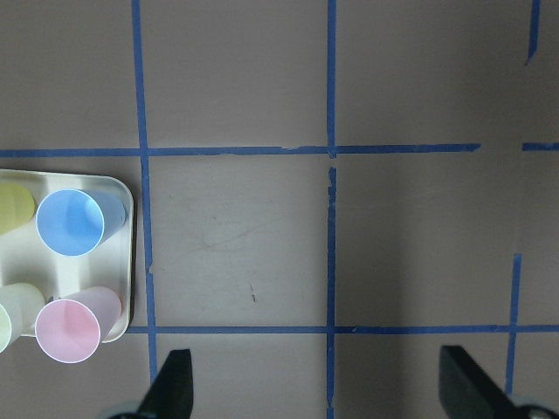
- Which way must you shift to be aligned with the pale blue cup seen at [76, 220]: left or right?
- Left
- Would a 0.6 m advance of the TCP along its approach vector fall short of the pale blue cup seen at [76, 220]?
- No
